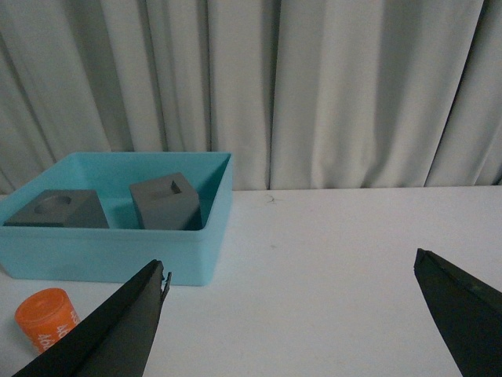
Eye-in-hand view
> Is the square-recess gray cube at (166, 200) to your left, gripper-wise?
Yep.
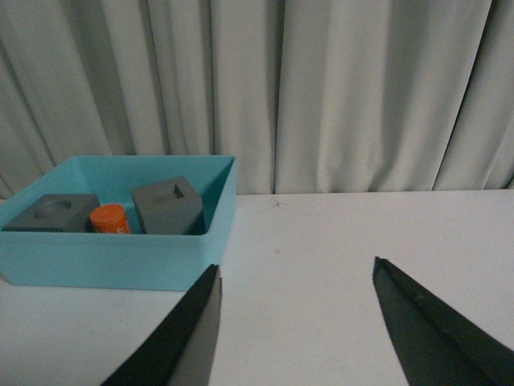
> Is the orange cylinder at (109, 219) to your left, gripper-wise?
Yep.
